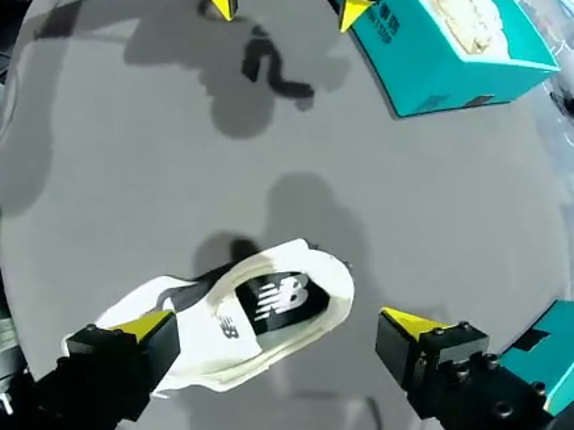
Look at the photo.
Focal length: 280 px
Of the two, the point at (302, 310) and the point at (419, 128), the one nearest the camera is the point at (302, 310).
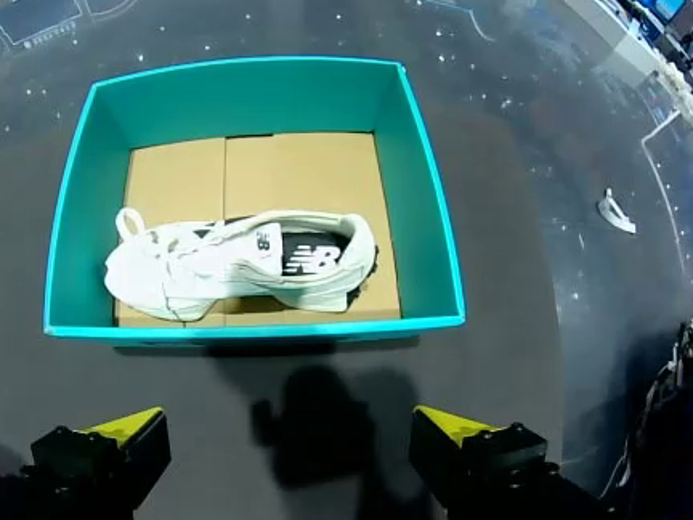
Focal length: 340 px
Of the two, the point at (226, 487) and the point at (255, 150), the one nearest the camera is the point at (226, 487).
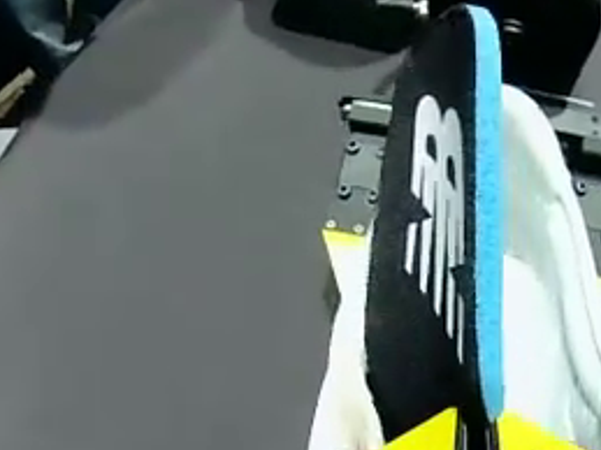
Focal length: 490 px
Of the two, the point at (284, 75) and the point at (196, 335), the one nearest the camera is the point at (196, 335).
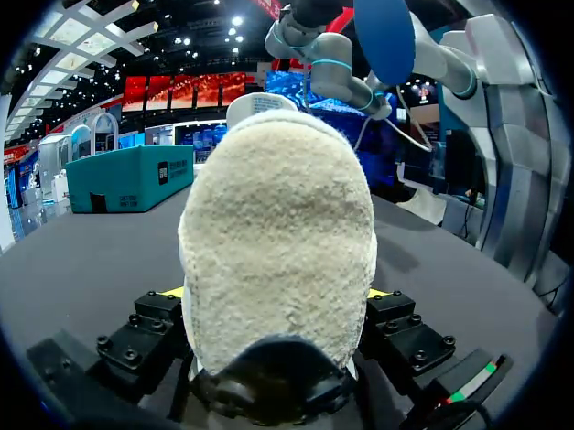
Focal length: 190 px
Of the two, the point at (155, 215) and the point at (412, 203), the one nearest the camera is the point at (155, 215).
